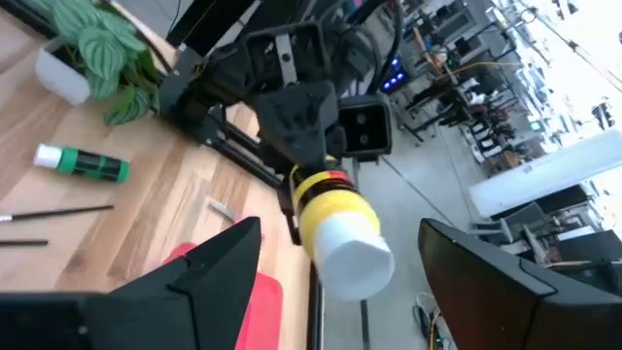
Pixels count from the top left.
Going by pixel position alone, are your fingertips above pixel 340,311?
Yes.
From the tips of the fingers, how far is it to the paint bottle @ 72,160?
16.6 in in a straight line.
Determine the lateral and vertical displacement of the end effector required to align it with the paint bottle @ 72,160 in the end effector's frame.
Move the gripper 12.2 in to the left and 2.5 in down.
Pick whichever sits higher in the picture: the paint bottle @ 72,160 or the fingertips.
The paint bottle @ 72,160 is higher in the picture.
